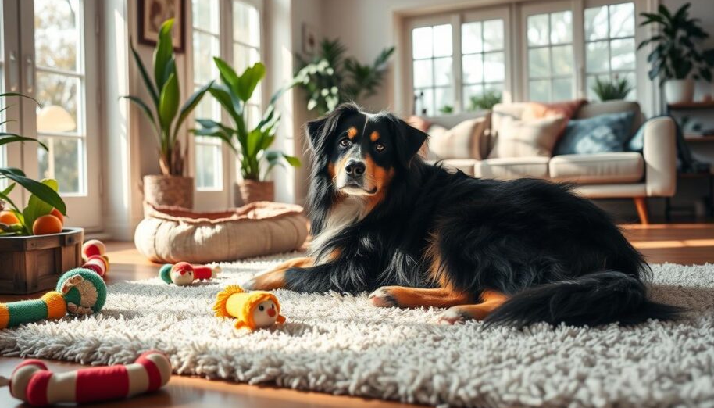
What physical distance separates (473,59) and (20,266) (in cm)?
569

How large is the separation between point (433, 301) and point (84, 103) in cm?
357

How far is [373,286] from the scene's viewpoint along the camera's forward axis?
1.92m

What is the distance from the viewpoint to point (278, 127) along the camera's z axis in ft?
21.5

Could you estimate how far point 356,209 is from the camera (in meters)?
2.05

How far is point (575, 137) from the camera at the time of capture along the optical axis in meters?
5.30

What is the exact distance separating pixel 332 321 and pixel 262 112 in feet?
17.1

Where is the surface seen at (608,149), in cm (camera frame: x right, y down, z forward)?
(217, -47, 508)

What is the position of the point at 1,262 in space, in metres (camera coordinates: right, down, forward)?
(-1.28, 0.21, 2.17)

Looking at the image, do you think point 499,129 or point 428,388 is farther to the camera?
point 499,129

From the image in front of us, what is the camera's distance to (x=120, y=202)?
175 inches

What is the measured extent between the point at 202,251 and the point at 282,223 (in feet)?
1.69

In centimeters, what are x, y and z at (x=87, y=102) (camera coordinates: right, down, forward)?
(-195, -73, 433)

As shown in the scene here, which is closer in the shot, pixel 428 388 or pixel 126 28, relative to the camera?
pixel 428 388

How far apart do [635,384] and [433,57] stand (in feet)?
21.3

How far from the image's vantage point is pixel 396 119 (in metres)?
2.00

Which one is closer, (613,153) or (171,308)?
(171,308)

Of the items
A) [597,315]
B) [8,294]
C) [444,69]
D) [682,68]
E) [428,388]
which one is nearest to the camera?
[428,388]

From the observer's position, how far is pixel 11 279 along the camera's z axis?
2.15 meters

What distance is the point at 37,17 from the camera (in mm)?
3919

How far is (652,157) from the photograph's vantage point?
478 cm

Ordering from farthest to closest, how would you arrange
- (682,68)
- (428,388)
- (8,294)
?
(682,68) > (8,294) > (428,388)

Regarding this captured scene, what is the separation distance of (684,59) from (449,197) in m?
5.03
